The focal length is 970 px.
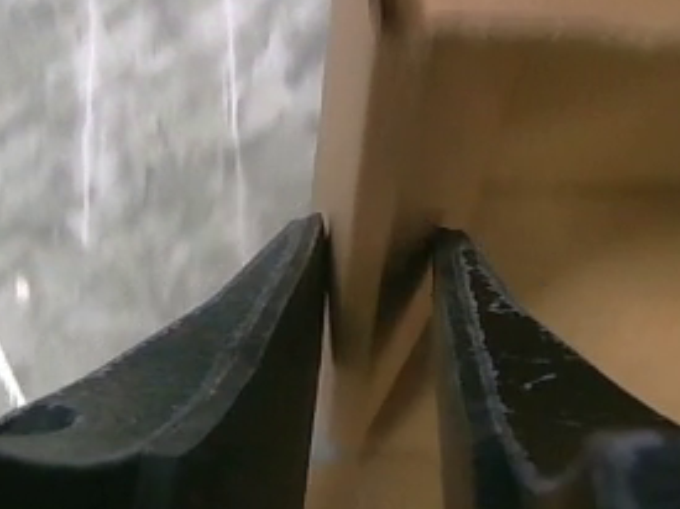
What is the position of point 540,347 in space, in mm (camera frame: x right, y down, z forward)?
(20, 9, 96)

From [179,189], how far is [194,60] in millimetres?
29

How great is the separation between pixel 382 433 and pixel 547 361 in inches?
3.36

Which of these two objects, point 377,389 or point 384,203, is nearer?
point 384,203

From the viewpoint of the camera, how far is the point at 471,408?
0.278 feet

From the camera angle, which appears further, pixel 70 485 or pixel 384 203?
pixel 384 203

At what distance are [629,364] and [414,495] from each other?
1.93 inches

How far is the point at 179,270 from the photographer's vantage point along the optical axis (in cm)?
18.6

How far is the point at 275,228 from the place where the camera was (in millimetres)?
190

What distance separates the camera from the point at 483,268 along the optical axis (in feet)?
0.407

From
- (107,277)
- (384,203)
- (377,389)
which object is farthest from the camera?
(107,277)

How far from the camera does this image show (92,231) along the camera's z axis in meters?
0.186

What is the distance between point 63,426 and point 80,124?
0.414 feet

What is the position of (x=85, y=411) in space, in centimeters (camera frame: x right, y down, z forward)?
(-2.0, 1.2, 8.2)

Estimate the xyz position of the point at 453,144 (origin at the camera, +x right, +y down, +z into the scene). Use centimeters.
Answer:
(1.4, -1.4, 11.9)

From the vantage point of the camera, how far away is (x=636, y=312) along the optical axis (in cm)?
18.7

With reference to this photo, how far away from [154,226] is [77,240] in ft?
0.046

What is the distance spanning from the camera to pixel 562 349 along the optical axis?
0.097 metres

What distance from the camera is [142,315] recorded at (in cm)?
18.2

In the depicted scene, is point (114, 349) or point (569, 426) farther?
point (114, 349)

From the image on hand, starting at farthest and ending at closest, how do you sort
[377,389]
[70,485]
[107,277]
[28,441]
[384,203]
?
[107,277] → [377,389] → [384,203] → [28,441] → [70,485]

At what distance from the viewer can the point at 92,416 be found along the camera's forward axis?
0.263ft

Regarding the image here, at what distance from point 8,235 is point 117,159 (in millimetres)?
24
